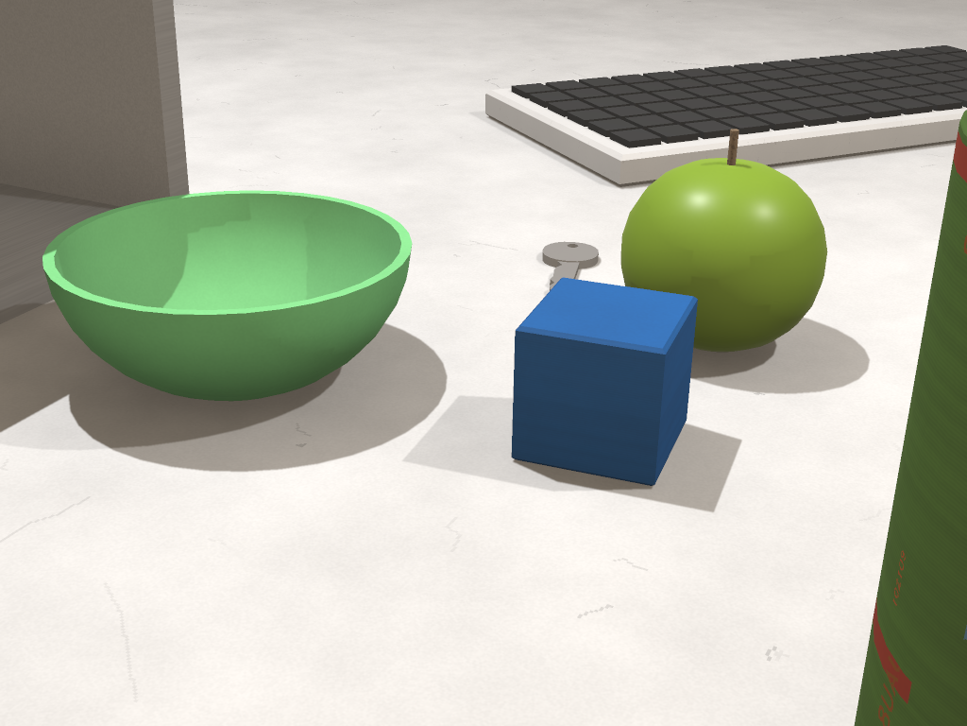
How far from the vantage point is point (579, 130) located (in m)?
0.568

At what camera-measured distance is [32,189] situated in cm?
49.0

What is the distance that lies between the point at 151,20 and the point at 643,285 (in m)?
0.194

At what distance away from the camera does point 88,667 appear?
250 mm

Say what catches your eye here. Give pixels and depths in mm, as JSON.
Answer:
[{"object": "bowl", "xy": [229, 272], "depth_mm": 402}, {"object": "key", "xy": [568, 259], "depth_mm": 451}]

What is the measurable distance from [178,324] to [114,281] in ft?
0.248

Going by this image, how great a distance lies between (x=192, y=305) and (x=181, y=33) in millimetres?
487

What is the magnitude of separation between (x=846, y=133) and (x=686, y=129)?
77 millimetres

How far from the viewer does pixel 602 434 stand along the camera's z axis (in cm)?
31.4

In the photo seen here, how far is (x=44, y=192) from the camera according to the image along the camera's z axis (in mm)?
487

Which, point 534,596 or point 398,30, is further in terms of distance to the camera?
point 398,30

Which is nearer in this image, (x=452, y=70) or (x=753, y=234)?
(x=753, y=234)

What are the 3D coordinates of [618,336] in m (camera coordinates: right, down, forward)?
(0.032, -0.006, 0.306)

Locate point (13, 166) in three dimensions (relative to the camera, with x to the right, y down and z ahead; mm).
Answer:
(-179, -75, 490)

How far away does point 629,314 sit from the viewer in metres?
0.319

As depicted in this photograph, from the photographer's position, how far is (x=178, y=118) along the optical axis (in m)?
0.455

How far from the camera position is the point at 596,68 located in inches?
29.61

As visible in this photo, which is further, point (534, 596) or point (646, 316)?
point (646, 316)
